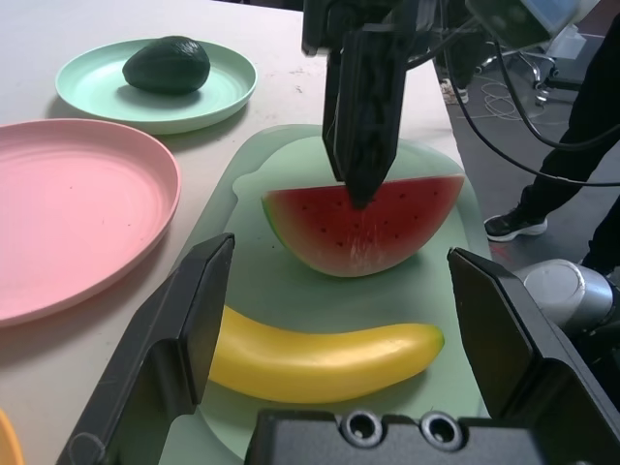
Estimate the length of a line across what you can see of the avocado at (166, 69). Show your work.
Actual size: about 5.1 cm
Opposite edges: (166, 37), (166, 93)
Size in the image = 93 - 37 = 56 px
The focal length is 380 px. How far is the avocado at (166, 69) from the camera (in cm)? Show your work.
Distance = focal length * actual size / size in the image = 380 * 5.1 / 56 = 34.6 cm
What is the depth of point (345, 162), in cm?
18.0
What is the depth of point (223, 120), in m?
0.37
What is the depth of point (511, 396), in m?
0.09
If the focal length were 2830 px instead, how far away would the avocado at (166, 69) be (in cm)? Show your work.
Distance = focal length * actual size / size in the image = 2830 * 5.1 / 56 = 257.7 cm
